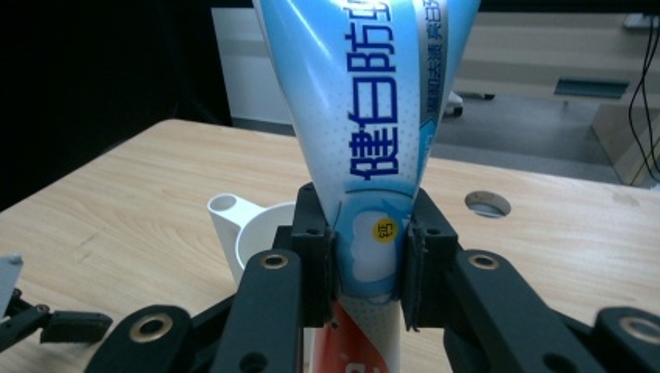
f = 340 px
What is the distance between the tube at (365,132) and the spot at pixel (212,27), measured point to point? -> About 1.595 m
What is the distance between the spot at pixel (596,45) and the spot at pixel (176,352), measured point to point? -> About 1.468 m
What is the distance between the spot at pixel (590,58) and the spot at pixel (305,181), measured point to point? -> About 1.212 m
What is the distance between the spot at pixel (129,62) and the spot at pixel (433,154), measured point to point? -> About 1.334 m
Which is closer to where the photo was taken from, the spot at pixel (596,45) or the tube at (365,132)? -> The tube at (365,132)
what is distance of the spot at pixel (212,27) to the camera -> About 1.431 m
